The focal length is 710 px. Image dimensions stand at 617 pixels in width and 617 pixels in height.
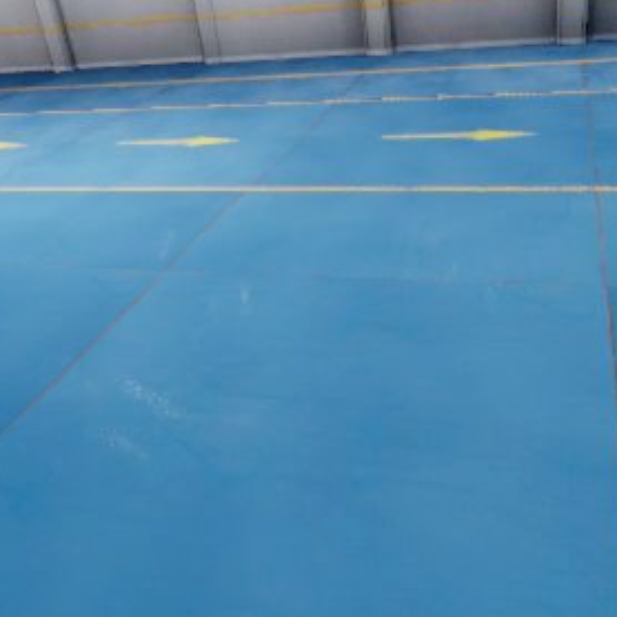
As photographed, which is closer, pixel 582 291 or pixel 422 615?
pixel 422 615

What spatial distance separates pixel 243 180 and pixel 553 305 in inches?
182

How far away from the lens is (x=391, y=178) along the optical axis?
826 centimetres

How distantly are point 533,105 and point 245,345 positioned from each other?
22.0ft

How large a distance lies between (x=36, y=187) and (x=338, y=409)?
6645 millimetres

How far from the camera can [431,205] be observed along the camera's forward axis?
7.44 m

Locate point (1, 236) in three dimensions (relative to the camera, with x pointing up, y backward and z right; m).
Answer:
(0.87, -8.30, -3.50)

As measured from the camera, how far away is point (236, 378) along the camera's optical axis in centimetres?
527

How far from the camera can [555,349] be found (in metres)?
5.00

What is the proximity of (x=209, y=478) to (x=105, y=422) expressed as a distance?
1.03m

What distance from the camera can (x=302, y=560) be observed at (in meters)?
3.82

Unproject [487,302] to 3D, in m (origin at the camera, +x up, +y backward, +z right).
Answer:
(0.07, -5.65, 1.45)

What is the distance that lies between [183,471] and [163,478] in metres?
0.12

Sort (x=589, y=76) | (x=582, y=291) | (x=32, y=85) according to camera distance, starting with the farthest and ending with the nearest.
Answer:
(x=32, y=85), (x=589, y=76), (x=582, y=291)

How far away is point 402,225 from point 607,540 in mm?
4061

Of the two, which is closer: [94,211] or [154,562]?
[154,562]

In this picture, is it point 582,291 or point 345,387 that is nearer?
point 345,387

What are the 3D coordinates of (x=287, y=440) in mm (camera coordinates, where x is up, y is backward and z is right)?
(-807, -4611, -118)

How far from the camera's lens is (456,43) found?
14.1 meters

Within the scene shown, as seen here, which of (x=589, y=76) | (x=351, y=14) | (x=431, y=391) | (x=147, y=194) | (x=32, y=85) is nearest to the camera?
(x=431, y=391)

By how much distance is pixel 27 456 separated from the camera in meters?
4.86

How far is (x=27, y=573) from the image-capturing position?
4.03 metres

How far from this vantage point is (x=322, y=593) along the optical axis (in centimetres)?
363
